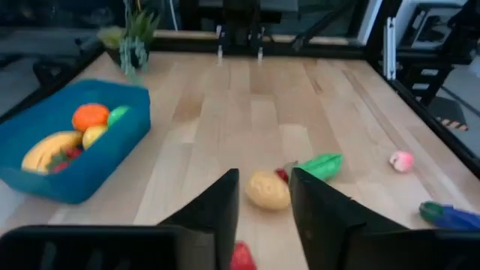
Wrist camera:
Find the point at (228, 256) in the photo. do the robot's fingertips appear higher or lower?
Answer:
higher
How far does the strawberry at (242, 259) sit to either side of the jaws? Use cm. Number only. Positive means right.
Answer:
-1.0
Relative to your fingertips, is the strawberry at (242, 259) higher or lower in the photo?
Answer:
lower
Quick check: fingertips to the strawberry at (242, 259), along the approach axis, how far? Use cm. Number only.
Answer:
7.5
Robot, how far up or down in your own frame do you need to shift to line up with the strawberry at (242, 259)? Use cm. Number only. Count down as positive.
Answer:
12.8
